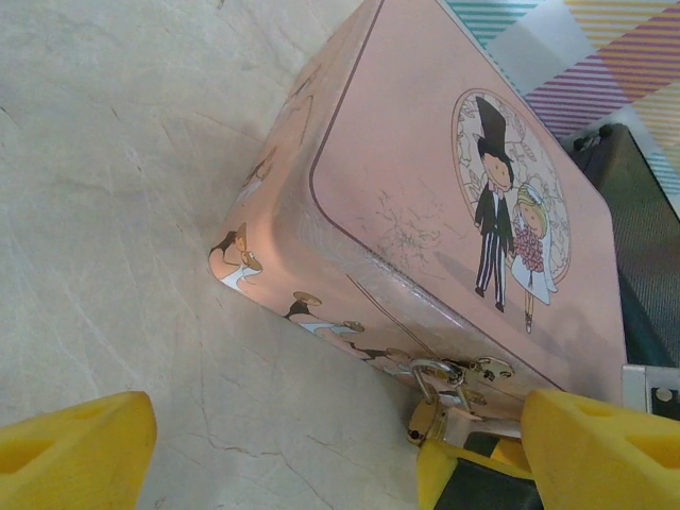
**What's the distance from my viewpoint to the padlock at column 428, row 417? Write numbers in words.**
twenty-three centimetres

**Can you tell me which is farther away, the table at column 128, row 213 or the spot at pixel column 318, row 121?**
the table at column 128, row 213

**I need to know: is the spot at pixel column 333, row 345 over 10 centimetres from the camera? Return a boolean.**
true

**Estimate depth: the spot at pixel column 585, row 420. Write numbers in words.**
seven centimetres

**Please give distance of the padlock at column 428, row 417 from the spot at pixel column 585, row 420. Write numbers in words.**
seventeen centimetres

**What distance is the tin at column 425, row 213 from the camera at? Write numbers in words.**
seventeen centimetres

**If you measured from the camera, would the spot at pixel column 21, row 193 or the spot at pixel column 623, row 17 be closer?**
the spot at pixel column 21, row 193

